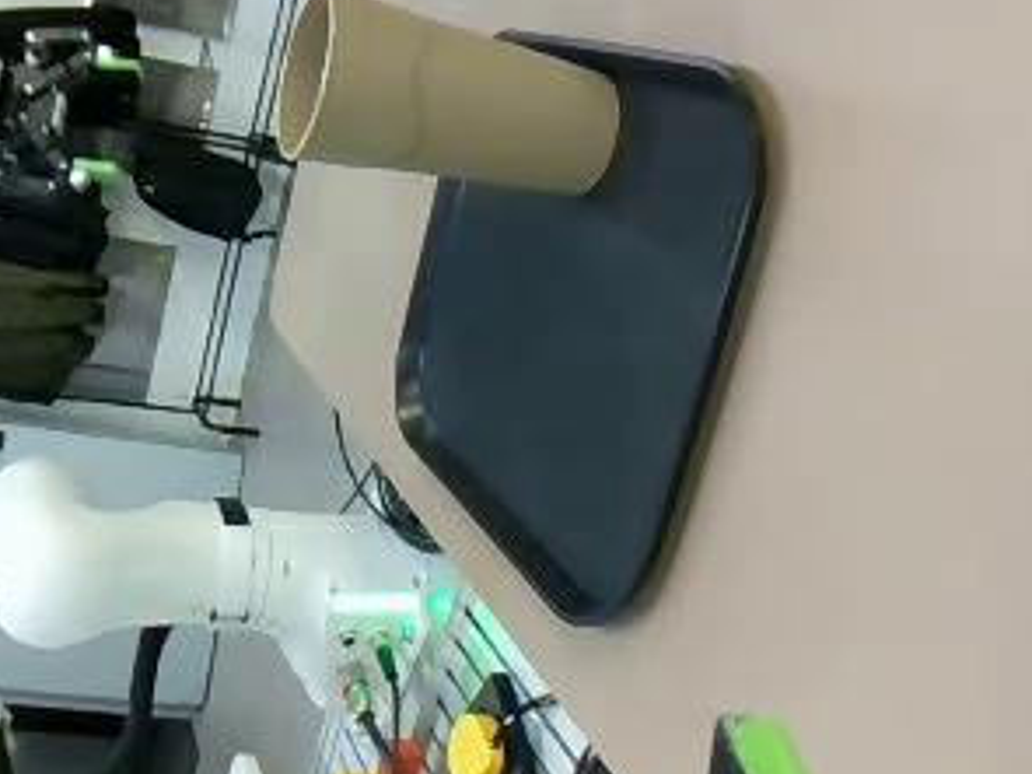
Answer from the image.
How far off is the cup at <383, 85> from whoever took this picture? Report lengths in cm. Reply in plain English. Maybe 56.6 cm.
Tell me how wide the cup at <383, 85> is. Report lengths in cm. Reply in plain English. 6.9 cm or so.
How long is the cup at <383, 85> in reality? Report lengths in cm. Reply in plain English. 17.2 cm.
